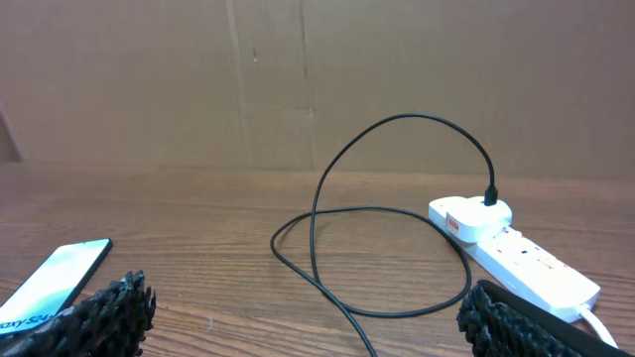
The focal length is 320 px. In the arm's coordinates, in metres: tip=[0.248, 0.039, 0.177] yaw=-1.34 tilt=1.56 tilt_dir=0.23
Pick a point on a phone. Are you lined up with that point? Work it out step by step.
Phone: pixel (50, 291)
Where the gripper would land if lowered vertically: below the image
Error right in the image ≈ -0.329 m
Error up in the image ≈ 0.213 m
Image right, in the arm's axes = (cos(yaw), sin(yaw)) = (cos(-1.34), sin(-1.34)) = (0.229, -0.973)
Image up, in the arm's axes = (-sin(yaw), cos(yaw)) = (0.973, 0.229)
Move = error right · image right + error up · image up = -0.329 · (0.229, -0.973) + 0.213 · (0.973, 0.229) = (0.132, 0.369) m
New position = tip + move = (0.248, 0.039) + (0.132, 0.369) = (0.380, 0.408) m
Length of the move = √(0.132² + 0.369²) = 0.392 m
Lined up (within 0.02 m)? 0.392 ≥ 0.02, so no
